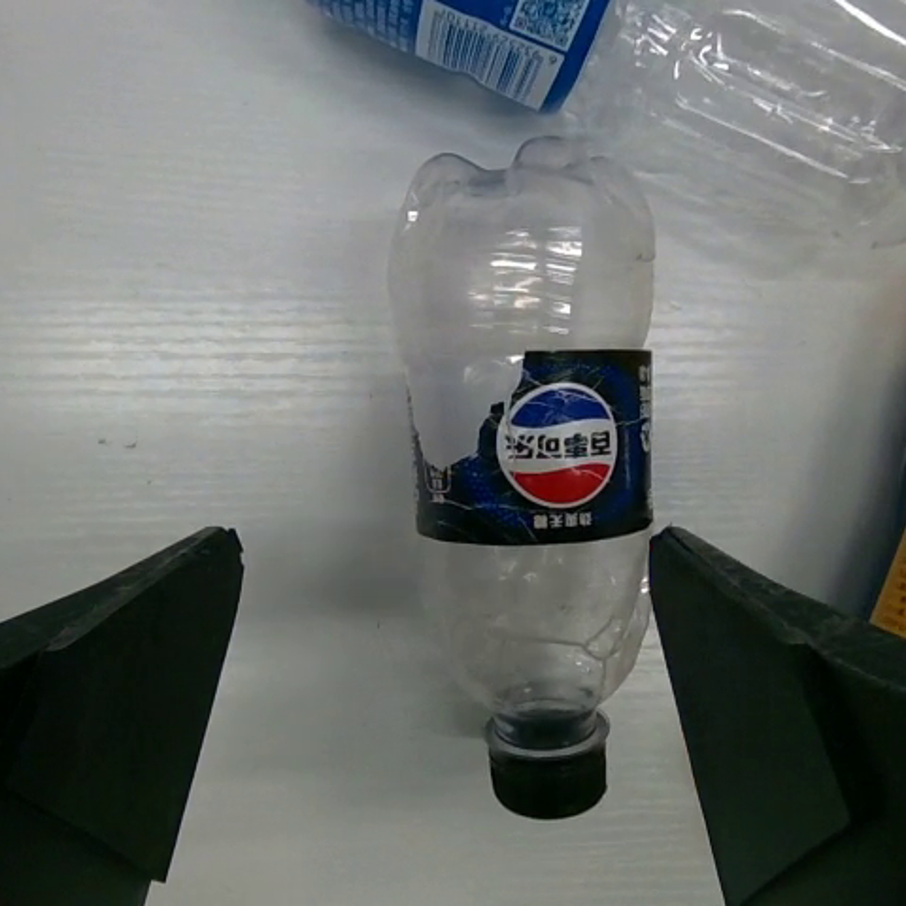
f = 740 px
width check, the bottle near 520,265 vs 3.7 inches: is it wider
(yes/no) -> No
